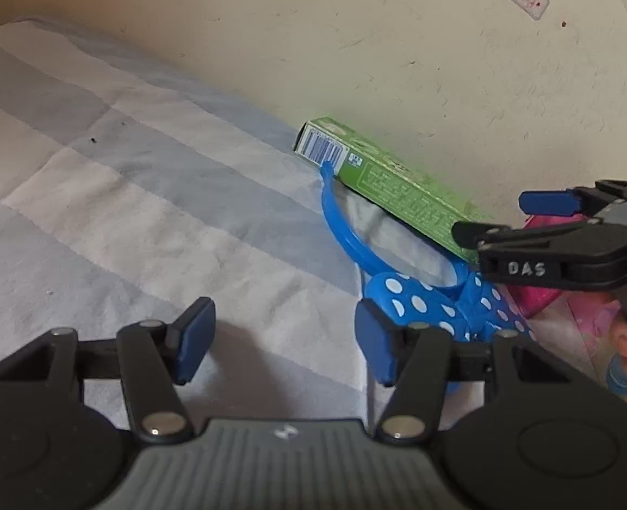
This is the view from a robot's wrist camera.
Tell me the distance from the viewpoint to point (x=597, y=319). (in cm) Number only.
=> 34.2
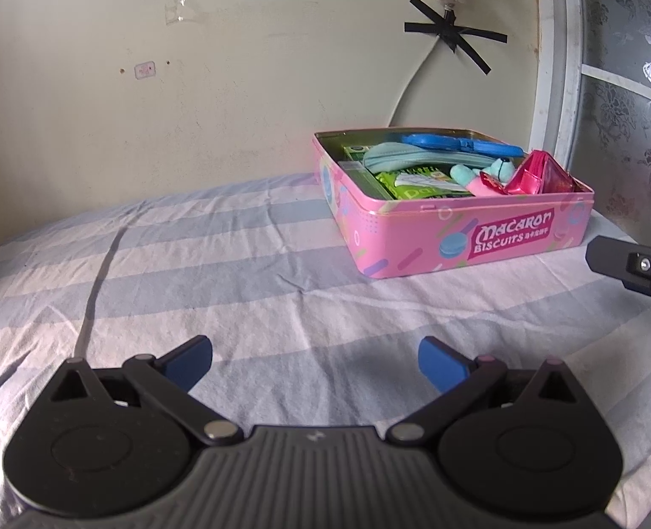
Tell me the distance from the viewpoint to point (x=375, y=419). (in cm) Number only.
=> 16.3
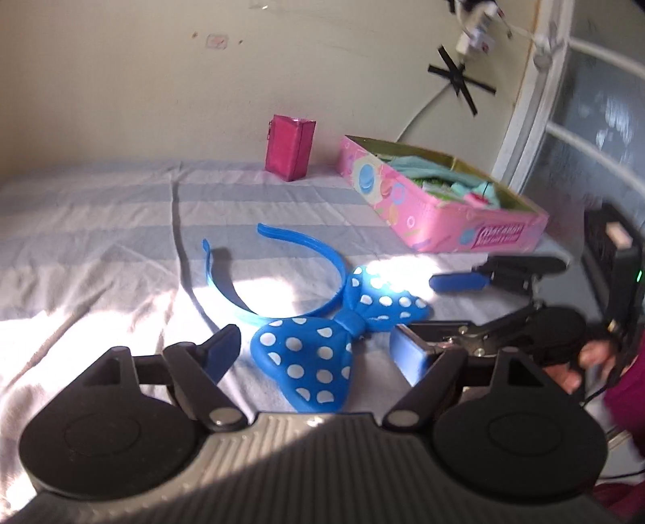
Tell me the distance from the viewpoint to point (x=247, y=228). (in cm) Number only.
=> 30.7
